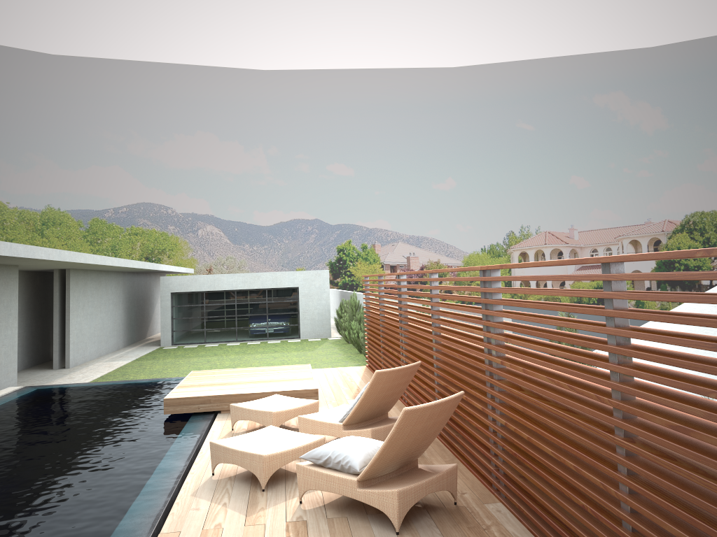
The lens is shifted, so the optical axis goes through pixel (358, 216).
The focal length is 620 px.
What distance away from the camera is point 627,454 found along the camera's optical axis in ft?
9.56

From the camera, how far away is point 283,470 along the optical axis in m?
5.54

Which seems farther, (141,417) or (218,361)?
(218,361)

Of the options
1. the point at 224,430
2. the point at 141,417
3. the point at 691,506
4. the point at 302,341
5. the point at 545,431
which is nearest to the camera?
the point at 691,506

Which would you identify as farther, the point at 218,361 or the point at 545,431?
the point at 218,361

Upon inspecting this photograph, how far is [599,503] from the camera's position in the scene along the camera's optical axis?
122 inches

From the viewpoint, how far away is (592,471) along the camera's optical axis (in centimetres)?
324

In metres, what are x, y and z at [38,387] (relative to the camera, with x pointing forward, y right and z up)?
(10.98, -5.67, -3.04)

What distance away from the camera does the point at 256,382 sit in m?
8.95

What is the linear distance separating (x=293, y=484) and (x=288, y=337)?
2054 cm

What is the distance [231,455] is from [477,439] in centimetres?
210

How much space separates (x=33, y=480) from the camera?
18.3ft

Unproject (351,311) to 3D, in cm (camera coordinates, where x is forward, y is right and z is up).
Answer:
(2100, -25, -322)

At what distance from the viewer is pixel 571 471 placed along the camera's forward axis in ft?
11.5

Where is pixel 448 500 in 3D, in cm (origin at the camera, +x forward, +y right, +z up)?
(462, 67, -213)

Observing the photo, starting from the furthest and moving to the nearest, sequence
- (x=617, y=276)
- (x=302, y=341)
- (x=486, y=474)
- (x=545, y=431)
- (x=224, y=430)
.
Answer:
(x=302, y=341), (x=224, y=430), (x=486, y=474), (x=545, y=431), (x=617, y=276)

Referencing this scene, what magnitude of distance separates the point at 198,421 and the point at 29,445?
1849 mm

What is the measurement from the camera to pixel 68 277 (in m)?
18.8

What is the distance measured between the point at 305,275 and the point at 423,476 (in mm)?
21314

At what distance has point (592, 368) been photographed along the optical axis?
11.0ft

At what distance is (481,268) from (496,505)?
1728 mm

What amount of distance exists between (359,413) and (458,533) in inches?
80.6

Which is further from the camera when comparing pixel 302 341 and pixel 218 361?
pixel 302 341
